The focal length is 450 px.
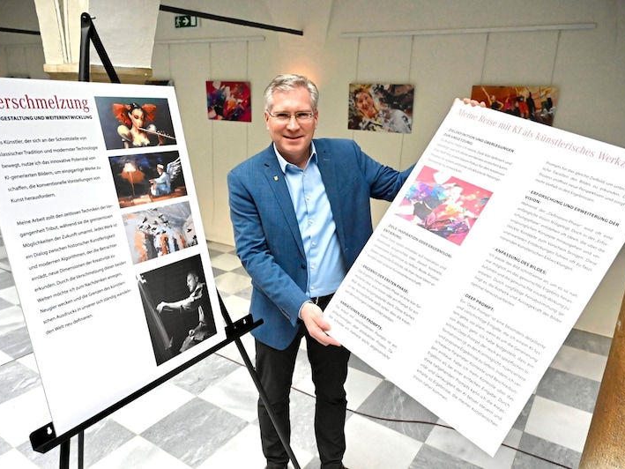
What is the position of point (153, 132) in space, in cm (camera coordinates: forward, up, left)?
(156, 36, 56)

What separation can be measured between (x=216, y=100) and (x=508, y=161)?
5518 mm

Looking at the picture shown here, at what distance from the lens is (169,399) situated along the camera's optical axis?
3243 mm

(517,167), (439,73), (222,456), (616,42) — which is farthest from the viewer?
(439,73)

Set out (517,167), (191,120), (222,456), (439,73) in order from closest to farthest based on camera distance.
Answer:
(517,167), (222,456), (439,73), (191,120)

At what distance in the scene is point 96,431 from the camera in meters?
2.90

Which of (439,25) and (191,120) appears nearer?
(439,25)

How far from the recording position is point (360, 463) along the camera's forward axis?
2736mm

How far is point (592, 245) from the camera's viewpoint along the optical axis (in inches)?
48.9

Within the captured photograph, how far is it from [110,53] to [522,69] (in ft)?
11.9

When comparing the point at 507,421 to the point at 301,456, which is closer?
the point at 507,421

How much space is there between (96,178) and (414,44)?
4.25 metres

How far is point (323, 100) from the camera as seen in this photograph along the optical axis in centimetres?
555

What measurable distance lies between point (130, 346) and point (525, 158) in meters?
1.41

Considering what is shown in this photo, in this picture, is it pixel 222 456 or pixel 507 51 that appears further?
pixel 507 51

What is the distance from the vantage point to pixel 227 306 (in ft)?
15.7

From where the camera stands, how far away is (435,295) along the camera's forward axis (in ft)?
4.63

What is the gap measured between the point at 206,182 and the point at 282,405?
200 inches

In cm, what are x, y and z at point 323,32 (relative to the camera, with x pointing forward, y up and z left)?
(530, 239, -12)

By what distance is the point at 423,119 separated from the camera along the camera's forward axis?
4.93m

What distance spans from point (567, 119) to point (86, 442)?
4.74 meters

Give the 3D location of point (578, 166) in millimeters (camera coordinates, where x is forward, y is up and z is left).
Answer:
(1322, 197, -767)

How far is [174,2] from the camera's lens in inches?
248
